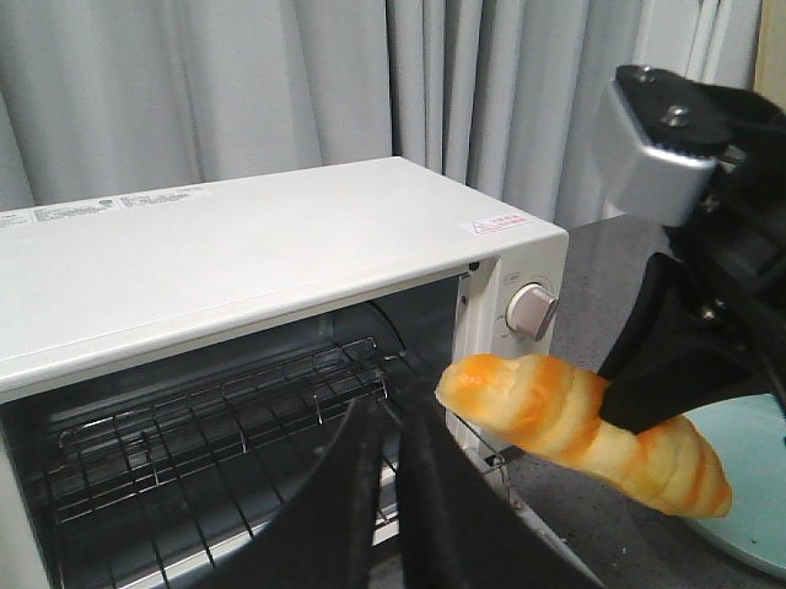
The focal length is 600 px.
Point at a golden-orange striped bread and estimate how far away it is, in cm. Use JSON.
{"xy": [538, 401], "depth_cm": 26.1}
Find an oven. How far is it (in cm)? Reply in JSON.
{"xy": [198, 330], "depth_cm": 27.6}
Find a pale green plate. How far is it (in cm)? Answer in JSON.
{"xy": [743, 428], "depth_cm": 51.5}
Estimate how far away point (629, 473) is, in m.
0.257
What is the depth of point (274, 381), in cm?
51.1
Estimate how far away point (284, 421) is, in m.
0.483
